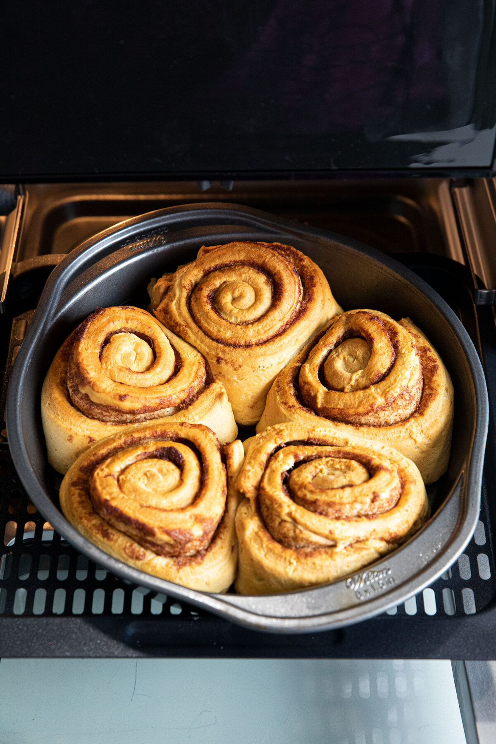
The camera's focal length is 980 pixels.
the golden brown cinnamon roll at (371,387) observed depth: 445 mm
